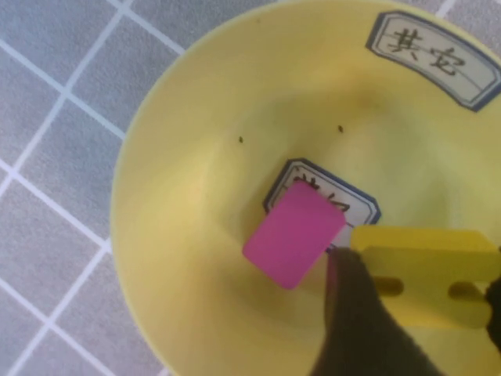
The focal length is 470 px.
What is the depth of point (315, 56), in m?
0.151
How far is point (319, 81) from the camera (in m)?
0.164
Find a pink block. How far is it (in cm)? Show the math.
Pixel: (298, 230)
Endpoints: (264, 272), (324, 198)
Span in pixels = sqrt((324 - 264)^2 + (272 - 198)^2) = 95 px
Actual span ≈ 3.2 cm
Depth = focal length * actual span / span in pixels = 470 * 3.2 / 95 = 15.8 cm
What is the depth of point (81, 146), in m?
0.184
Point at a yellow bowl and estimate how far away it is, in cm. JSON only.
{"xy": [326, 82], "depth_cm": 16.4}
